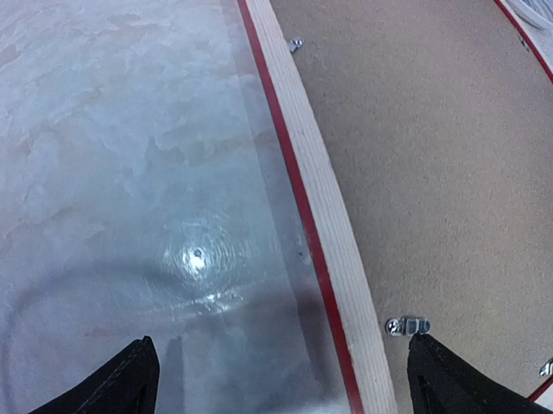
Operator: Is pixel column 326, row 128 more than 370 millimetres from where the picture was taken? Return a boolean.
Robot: False
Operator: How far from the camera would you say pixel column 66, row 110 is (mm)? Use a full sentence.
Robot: Pixel column 66, row 110 appears at a camera distance of 149 millimetres.
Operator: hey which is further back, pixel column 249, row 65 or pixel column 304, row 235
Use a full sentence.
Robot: Measured from the camera, the farther of pixel column 249, row 65 and pixel column 304, row 235 is pixel column 249, row 65.
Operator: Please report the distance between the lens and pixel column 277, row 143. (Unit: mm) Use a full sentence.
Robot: The distance from the camera to pixel column 277, row 143 is 159 millimetres.
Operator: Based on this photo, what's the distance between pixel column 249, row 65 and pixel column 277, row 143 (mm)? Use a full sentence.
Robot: The direct distance between pixel column 249, row 65 and pixel column 277, row 143 works out to 57 millimetres.
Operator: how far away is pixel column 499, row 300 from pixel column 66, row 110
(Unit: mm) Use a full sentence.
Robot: A string stretched from pixel column 66, row 110 to pixel column 499, row 300 would measure 282 millimetres.
